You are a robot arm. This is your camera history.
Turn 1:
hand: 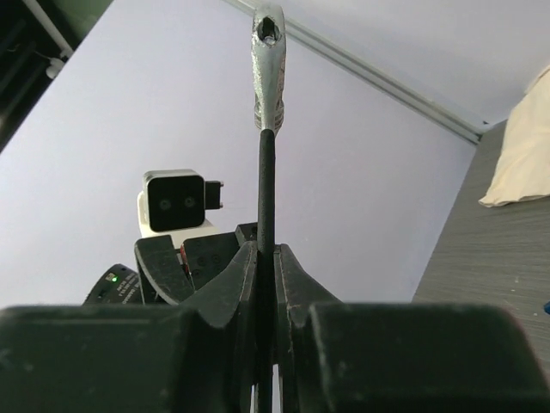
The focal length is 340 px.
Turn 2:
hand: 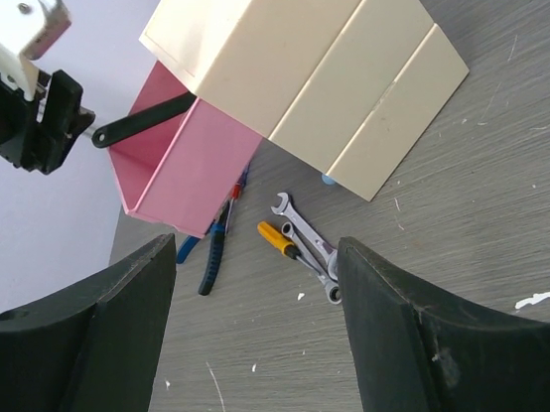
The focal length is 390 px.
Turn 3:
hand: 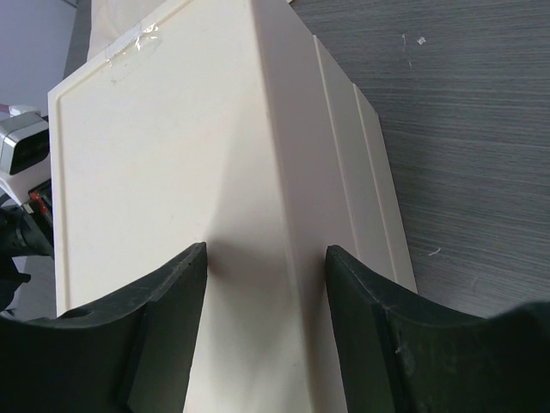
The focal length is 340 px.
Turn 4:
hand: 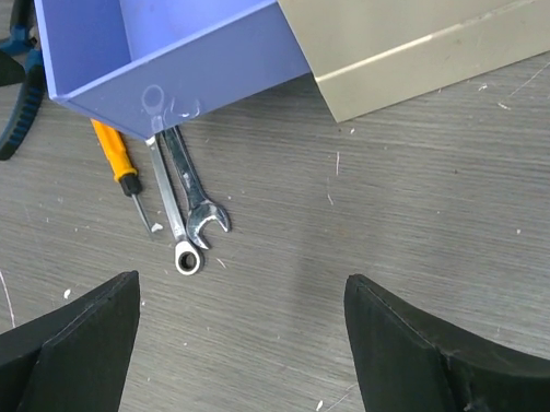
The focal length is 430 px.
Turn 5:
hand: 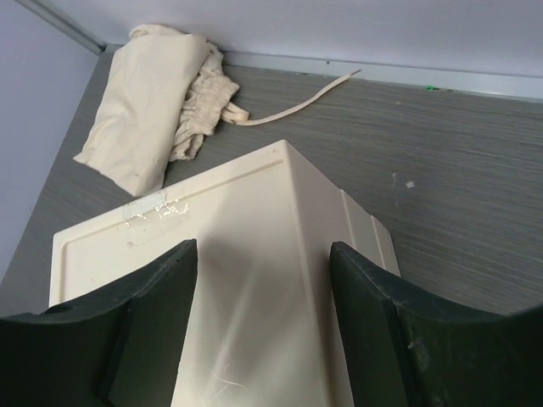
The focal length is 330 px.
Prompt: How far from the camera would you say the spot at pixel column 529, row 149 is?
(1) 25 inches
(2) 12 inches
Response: 2

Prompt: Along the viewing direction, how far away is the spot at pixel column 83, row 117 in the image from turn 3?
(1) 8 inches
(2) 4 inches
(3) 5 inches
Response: 1

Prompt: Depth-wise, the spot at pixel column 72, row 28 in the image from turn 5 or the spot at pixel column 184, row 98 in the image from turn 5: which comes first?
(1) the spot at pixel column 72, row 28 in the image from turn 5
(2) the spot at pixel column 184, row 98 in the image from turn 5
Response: 2

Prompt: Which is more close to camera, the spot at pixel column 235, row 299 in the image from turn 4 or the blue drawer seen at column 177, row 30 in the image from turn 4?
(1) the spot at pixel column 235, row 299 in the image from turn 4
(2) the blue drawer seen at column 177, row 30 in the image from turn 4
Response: 2

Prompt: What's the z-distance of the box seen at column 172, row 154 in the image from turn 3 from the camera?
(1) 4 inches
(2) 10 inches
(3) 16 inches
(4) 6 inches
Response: 4

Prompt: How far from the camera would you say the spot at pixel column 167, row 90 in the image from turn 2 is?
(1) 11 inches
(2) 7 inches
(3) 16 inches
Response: 3

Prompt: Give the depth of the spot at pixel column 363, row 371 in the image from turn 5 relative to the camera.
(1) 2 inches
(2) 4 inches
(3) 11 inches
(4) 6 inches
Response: 2

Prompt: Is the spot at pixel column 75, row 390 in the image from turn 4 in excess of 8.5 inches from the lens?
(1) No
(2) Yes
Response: 1

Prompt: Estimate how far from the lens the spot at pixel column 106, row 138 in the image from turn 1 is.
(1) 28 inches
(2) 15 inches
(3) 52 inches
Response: 1

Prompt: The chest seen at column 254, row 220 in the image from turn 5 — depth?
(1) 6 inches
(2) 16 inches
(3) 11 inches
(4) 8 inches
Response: 1

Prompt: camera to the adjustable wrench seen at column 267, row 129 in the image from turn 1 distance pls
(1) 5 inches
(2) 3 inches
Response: 1

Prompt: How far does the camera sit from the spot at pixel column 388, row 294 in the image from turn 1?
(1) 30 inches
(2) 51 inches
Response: 1

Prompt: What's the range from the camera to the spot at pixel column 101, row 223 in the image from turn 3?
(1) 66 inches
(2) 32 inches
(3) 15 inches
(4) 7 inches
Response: 4

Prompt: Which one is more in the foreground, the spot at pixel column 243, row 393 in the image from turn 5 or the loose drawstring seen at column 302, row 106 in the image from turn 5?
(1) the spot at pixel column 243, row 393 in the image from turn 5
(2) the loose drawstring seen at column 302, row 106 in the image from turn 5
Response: 1

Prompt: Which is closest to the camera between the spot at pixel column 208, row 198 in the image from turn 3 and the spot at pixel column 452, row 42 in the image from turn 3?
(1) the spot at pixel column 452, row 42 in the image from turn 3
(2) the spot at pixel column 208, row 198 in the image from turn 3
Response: 2

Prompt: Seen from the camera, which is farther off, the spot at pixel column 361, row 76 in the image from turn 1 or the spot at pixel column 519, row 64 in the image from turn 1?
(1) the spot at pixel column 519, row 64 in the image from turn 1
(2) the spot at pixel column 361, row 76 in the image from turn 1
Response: 2

